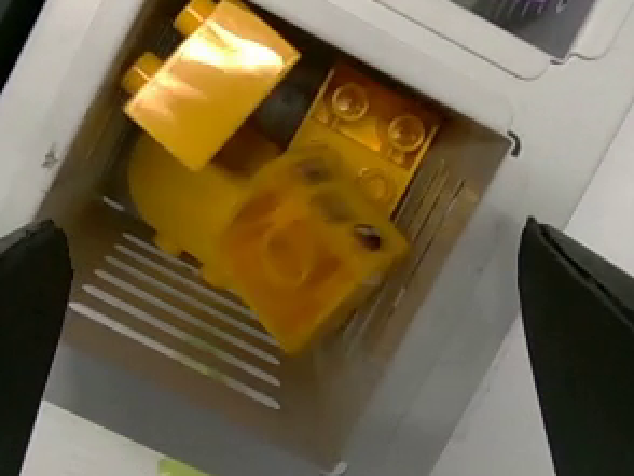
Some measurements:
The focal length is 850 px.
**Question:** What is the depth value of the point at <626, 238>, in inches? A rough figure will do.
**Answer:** Around 12 in

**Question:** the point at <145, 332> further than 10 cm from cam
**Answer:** Yes

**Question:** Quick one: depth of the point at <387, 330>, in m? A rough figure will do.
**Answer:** Around 0.18 m

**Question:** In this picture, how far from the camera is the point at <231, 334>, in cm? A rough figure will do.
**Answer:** Around 21 cm

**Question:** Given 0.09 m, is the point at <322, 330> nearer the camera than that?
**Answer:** No

